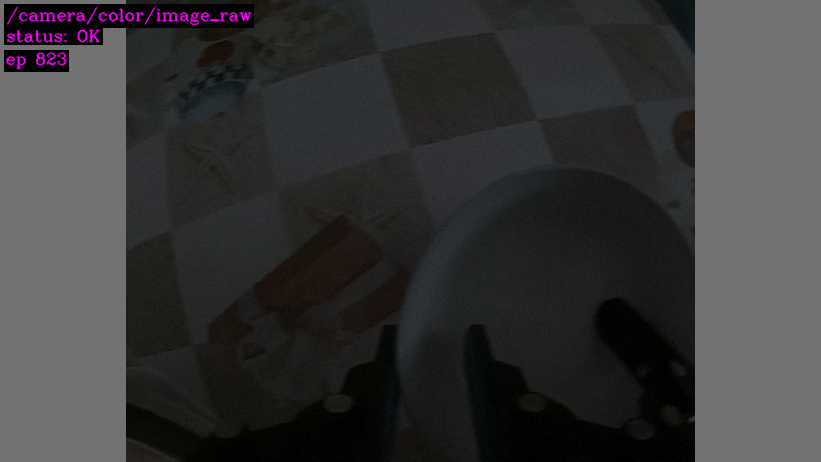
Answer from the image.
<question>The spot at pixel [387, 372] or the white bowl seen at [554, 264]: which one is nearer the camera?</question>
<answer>the spot at pixel [387, 372]</answer>
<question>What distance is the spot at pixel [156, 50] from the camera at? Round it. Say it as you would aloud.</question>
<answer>nineteen centimetres</answer>
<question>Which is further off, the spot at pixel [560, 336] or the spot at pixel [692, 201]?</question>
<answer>the spot at pixel [692, 201]</answer>
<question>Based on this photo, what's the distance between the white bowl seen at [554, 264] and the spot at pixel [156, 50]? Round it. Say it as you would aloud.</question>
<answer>twenty-nine centimetres</answer>
